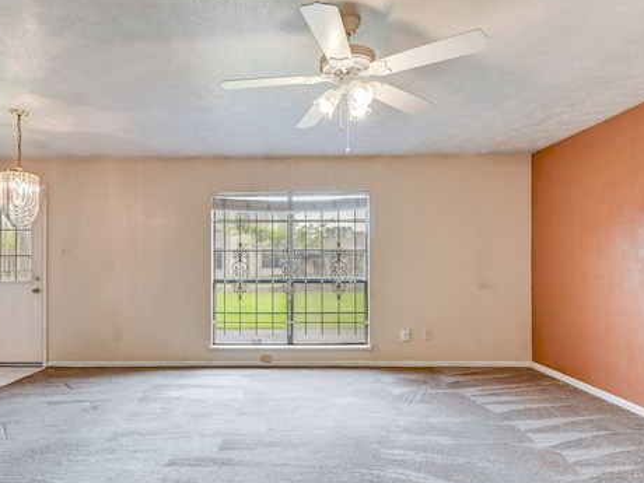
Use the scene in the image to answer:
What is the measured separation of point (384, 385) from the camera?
14.3 ft

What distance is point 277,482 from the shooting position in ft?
8.27

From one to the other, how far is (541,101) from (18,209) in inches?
169

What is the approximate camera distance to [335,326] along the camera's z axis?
19.5 feet

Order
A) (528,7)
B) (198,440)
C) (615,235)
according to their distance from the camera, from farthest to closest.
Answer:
(615,235) > (198,440) > (528,7)

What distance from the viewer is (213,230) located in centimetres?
520

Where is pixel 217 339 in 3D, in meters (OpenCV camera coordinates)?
(-1.36, 1.27, 5.79)

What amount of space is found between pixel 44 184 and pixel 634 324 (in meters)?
6.04

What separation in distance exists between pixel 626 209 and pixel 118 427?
170 inches

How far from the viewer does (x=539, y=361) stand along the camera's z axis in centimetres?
497

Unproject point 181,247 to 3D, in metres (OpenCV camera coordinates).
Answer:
(-1.63, 0.06, 5.13)

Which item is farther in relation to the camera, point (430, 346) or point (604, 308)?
point (430, 346)

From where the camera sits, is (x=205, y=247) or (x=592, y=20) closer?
(x=592, y=20)

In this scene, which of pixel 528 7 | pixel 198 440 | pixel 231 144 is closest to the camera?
pixel 528 7

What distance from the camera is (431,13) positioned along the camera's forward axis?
2.08m

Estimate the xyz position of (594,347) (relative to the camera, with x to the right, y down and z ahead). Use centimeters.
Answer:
(246, 96, 409)

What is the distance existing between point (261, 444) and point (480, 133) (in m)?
3.31

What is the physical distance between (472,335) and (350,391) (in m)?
1.77

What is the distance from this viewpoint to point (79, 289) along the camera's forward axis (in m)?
5.10

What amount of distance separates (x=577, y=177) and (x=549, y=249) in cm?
86

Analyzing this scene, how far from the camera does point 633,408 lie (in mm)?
3608

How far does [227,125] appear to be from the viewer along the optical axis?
3.83 m
